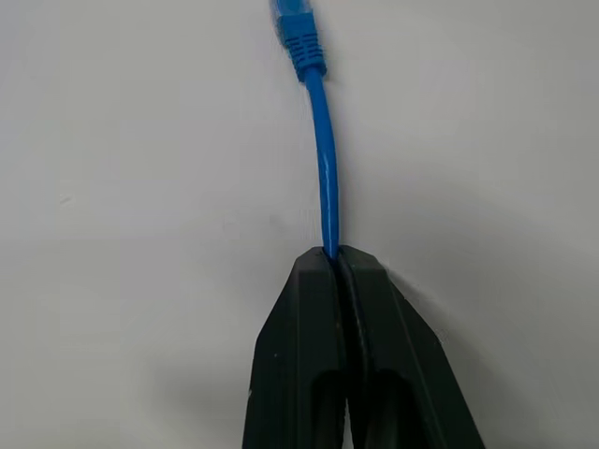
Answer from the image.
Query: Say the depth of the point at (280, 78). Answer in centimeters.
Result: 11.1
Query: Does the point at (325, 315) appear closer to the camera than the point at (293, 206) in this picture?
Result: yes
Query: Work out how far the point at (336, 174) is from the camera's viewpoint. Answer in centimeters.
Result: 9.5
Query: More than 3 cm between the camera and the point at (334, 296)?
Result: yes
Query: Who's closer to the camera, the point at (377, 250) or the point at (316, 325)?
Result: point at (316, 325)
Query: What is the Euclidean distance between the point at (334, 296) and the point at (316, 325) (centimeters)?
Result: 0.8
